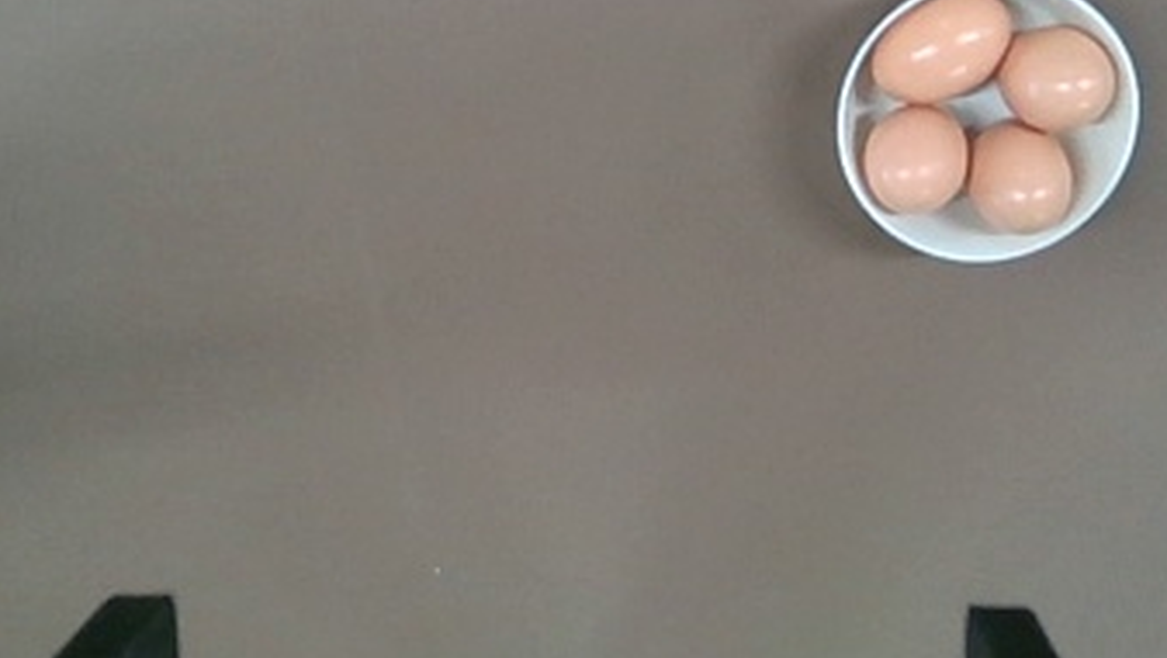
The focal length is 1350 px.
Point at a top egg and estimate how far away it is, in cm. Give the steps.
Position in the image: (943, 50)
Opposite edges: (876, 82), (1009, 15)
Apparent span = √((1009 - 876)² + (82 - 15)²) = 149 px
True span ≈ 5.8 cm
Distance = focal length · true span / apparent span = 1350 · 5.8 / 149 = 52.6 cm
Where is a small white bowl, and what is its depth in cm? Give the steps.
Position in the image: (950, 233)
Opposite edges: (839, 117), (1137, 117)
Apparent span = 1137 - 839 = 298 px
True span ≈ 11.7 cm
Distance = focal length · true span / apparent span = 1350 · 11.7 / 298 = 53.0 cm
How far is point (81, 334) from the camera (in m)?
0.61
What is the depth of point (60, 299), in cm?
60.9
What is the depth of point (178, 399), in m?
0.62
